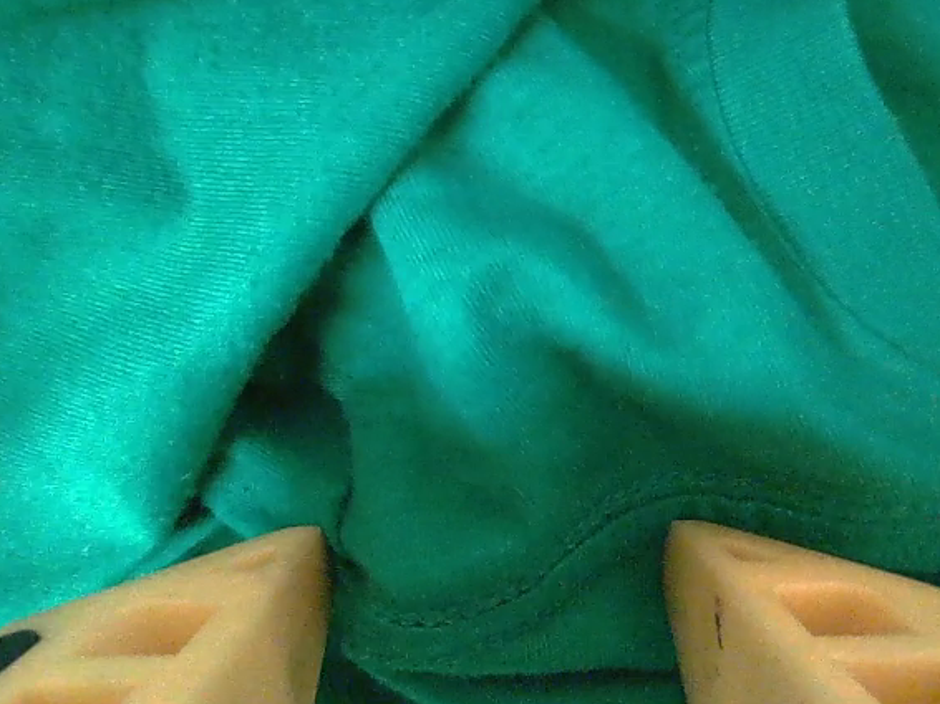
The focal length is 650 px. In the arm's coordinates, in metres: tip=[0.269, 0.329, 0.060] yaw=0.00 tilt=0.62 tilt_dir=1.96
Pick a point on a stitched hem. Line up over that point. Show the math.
Stitched hem: at (503, 597)
Going straight down, the gripper lands at: (498, 554)
Offset right in the picture ~ 0.001 m
Offset up in the picture ~ -0.005 m
Picture right, in the arm's axes = (cos(yaw), sin(yaw)) = (cos(0.00), sin(0.00)) = (1.000, 0.000)
Picture up, in the arm's axes = (-sin(yaw), cos(yaw)) = (0.000, 1.000)
Move = offset right * picture right + offset up * picture up = 0.001 * (1.000, 0.000) + (-0.005) * (0.000, 1.000) = (0.001, -0.005) m
Goal = tip + move = (0.269, 0.329) + (0.001, -0.005) = (0.270, 0.324) m
Length of the move = sqrt(0.001**2 + (-0.005)**2) = 0.005 m
Already lined up (within 0.02 m)? 0.005 < 0.02, so yes
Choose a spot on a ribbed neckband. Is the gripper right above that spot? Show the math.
Ribbed neckband: at (784, 159)
Going straight down, the gripper lands at: (498, 554)
Offset right in the picture ~ 0.041 m
Offset up in the picture ~ 0.053 m
Picture right, in the arm's axes = (cos(yaw), sin(yaw)) = (cos(0.00), sin(0.00)) = (1.000, 0.000)
Picture up, in the arm's axes = (-sin(yaw), cos(yaw)) = (0.000, 1.000)
Move = offset right * picture right + offset up * picture up = 0.041 * (1.000, 0.000) + 0.053 * (0.000, 1.000) = (0.041, 0.053) m
Goal = tip + move = (0.269, 0.329) + (0.041, 0.053) = (0.310, 0.382) m
Length of the move = sqrt(0.041**2 + 0.053**2) = 0.067 m
Lined up (within 0.02 m)? 0.067 >= 0.02, so no
